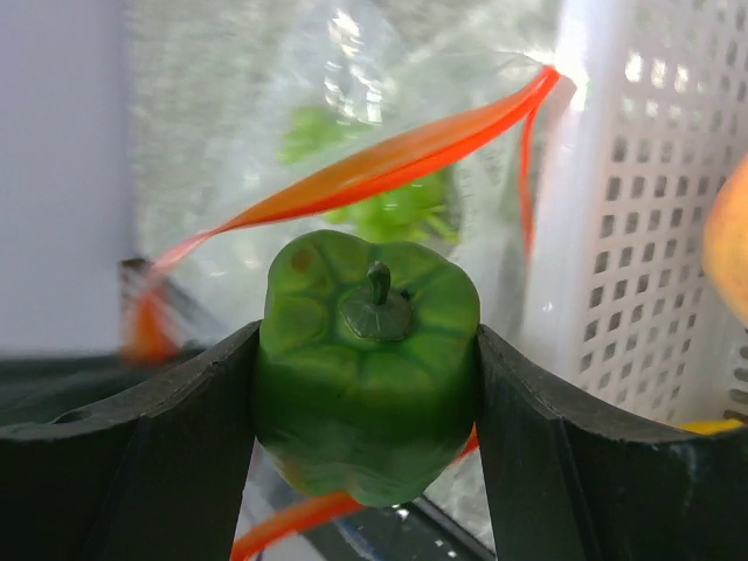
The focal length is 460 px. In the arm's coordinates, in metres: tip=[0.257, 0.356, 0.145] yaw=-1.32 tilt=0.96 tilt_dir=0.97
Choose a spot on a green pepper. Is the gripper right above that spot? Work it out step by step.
Green pepper: pixel (365, 388)
Spot straight below the gripper: (540, 276)
Error right in the picture ≈ 0.024 m (as if seen from straight overhead; perspective puts the point's pixel left of the landing spot)
Error up in the picture ≈ -0.002 m
Picture right, in the arm's axes = (cos(yaw), sin(yaw)) = (cos(-1.32), sin(-1.32)) = (0.248, -0.969)
Picture up, in the arm's axes = (-sin(yaw), cos(yaw)) = (0.969, 0.248)
Move = error right × picture right + error up × picture up = 0.024 × (0.248, -0.969) + (-0.002) × (0.969, 0.248) = (0.004, -0.024) m
New position = tip + move = (0.257, 0.356) + (0.004, -0.024) = (0.261, 0.332) m
Distance to move = √(0.004² + (-0.024)²) = 0.024 m
Lined up (within 0.02 m)? 0.024 ≥ 0.02, so no
